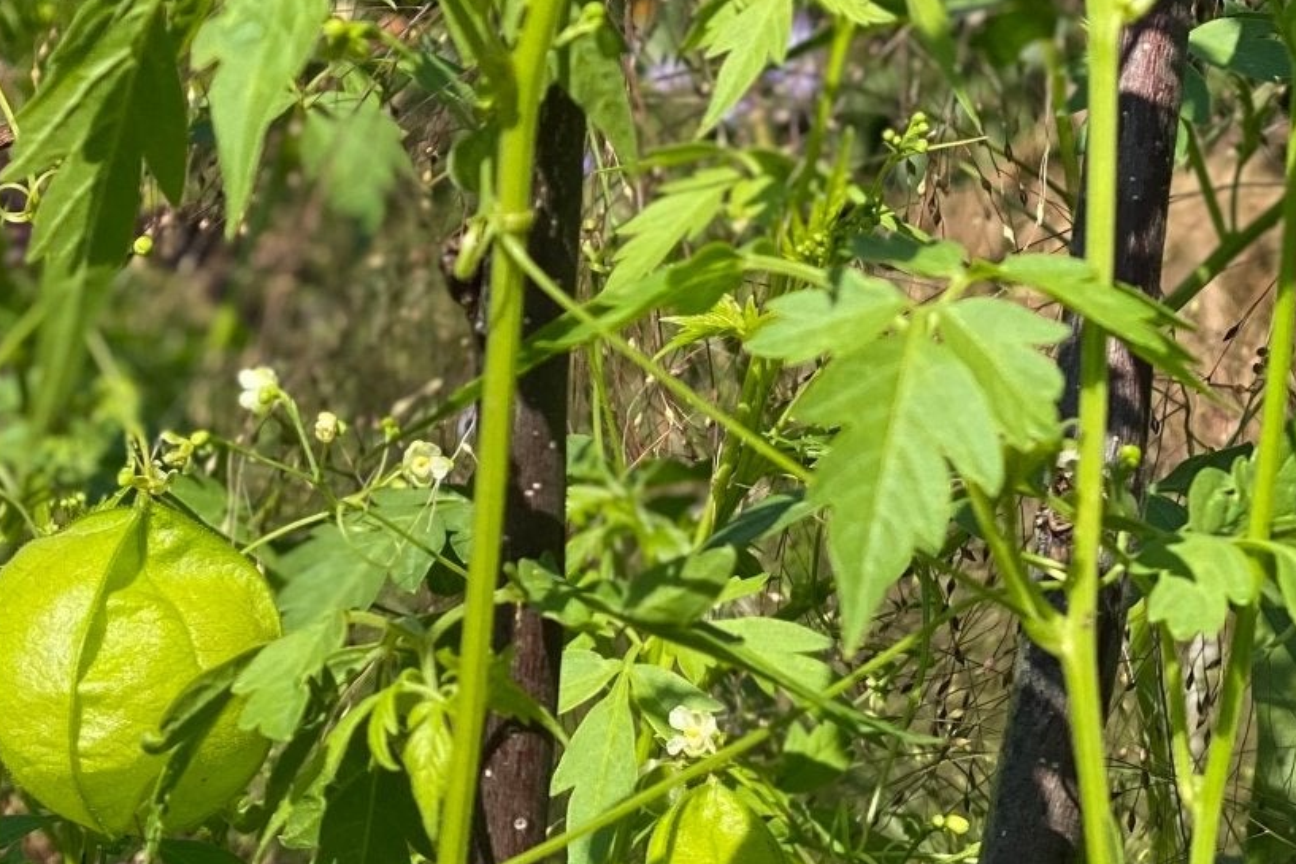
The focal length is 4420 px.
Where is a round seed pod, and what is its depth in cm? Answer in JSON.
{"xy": [124, 668], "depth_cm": 41.7}
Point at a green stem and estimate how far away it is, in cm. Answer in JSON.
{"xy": [494, 428], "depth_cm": 37.3}
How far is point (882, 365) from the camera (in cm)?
36.0
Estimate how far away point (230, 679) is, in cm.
41.4
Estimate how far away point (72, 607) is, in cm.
42.0
